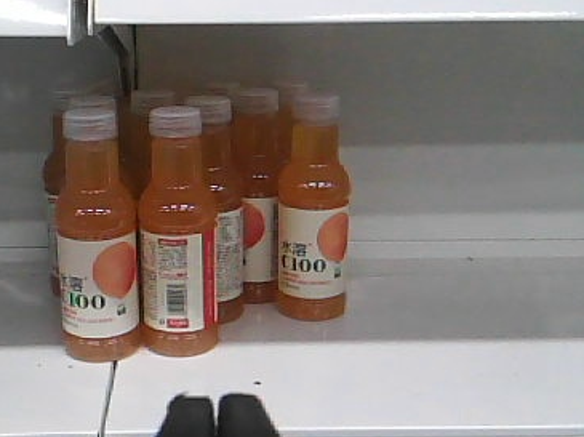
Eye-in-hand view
Seen from the camera, which is farther off, point column 114, row 308 or point column 501, row 301?
Point column 501, row 301
How far is point column 152, row 176 from me, looking through this camera (mm)?
Approx. 616 mm
Let me know the depth of point column 0, row 343. Answer in mm.
Approx. 647 mm
What is the distance between the camera and point column 487, row 212 (mm)?
Approx. 885 mm
What's the camera-distance offset of point column 517, row 95 beyond point column 200, row 429 (mm)?
Approx. 751 mm
